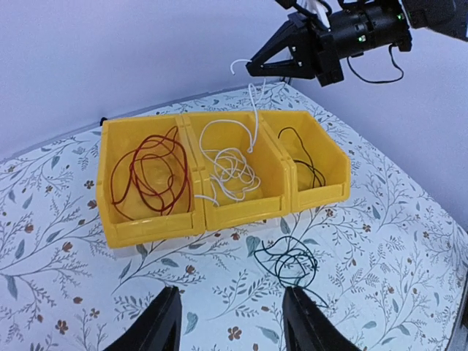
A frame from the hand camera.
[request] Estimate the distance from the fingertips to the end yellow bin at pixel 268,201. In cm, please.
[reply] 23.5 centimetres.
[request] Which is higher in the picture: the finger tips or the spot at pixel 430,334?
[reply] The finger tips.
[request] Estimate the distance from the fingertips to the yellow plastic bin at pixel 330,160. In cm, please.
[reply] 35.8 centimetres.
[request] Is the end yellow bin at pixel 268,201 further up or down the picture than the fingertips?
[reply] Up.
